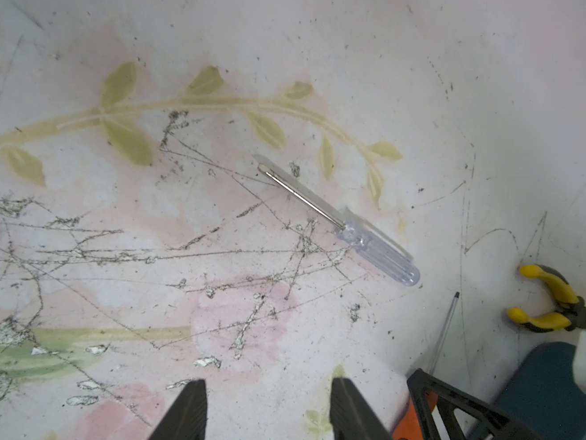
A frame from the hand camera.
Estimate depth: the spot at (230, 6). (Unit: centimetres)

16.9 centimetres.

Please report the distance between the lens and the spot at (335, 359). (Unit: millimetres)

226 millimetres.

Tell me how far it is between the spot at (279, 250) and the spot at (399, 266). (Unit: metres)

0.098 metres.

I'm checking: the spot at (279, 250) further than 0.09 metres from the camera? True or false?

True.

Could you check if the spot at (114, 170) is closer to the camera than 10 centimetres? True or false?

False.

